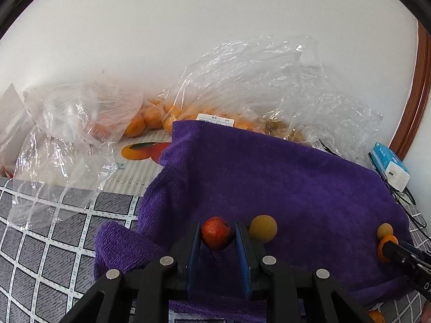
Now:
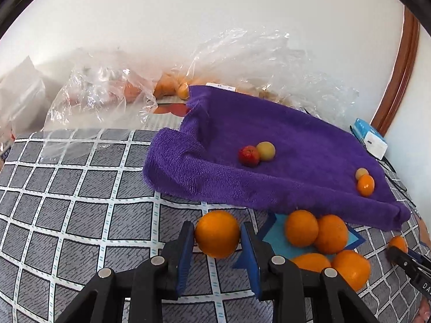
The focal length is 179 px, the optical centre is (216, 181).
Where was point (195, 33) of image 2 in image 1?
[187, 49]
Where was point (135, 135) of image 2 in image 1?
[97, 202]
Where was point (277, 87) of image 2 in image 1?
[288, 114]
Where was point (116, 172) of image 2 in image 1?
[74, 254]
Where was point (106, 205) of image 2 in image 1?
[66, 296]
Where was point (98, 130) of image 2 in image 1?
[62, 189]
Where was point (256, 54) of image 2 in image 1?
[261, 73]
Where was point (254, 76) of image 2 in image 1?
[260, 102]
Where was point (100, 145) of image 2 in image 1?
[61, 213]
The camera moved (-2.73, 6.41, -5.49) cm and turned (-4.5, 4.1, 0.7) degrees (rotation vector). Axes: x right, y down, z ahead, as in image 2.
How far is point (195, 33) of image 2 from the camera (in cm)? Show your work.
In image 1: (187, 49)
Lens distortion: too large to triangulate
Depth by eye ~ 28.8 cm
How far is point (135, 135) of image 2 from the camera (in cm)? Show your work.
In image 1: (97, 202)
Lens distortion: too large to triangulate
Depth by eye ~ 19.0 cm
